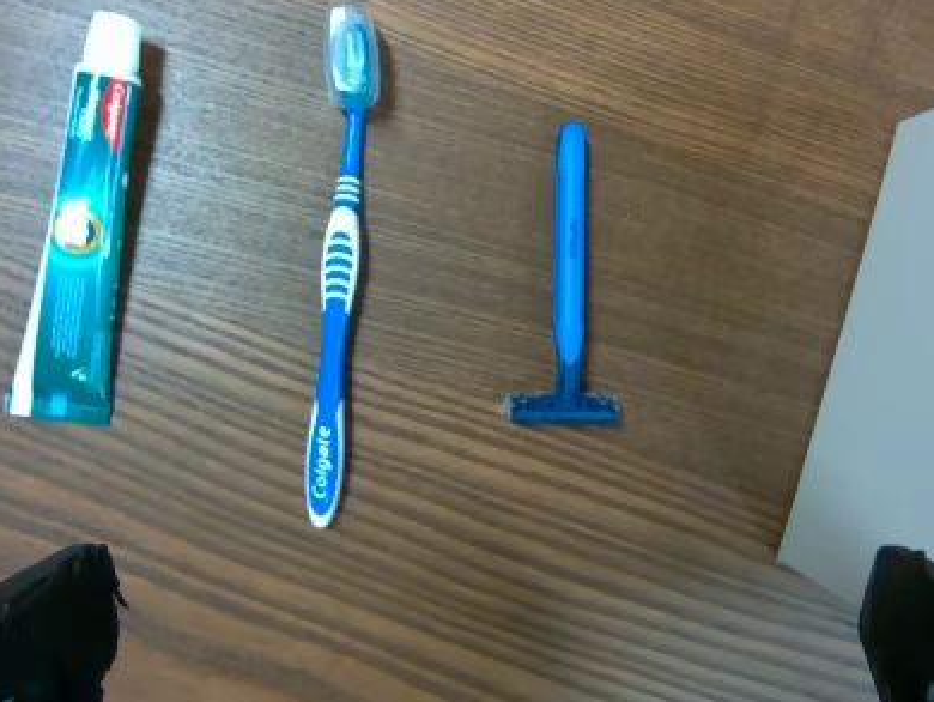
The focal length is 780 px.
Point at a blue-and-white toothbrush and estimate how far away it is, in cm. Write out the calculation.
Location: (353, 63)
Edges: (331, 521), (356, 4)
Span in the image = sqrt((356 - 331)^2 + (521 - 4)^2) = 518 px
Real span: about 18.6 cm
Distance from the camera = focal length * real span / span in the image = 780 * 18.6 / 518 = 28.0 cm
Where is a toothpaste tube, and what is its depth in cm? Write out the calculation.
Location: (65, 370)
Edges: (57, 420), (94, 15)
Span in the image = sqrt((94 - 57)^2 + (420 - 15)^2) = 407 px
Real span: about 14.3 cm
Distance from the camera = focal length * real span / span in the image = 780 * 14.3 / 407 = 27.4 cm
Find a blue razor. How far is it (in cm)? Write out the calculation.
Location: (571, 406)
Edges: (563, 128), (563, 422)
Span in the image = 422 - 128 = 294 px
Real span: about 11.1 cm
Distance from the camera = focal length * real span / span in the image = 780 * 11.1 / 294 = 29.4 cm
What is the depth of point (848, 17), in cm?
31.7
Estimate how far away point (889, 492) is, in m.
0.250
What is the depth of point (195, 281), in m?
0.287
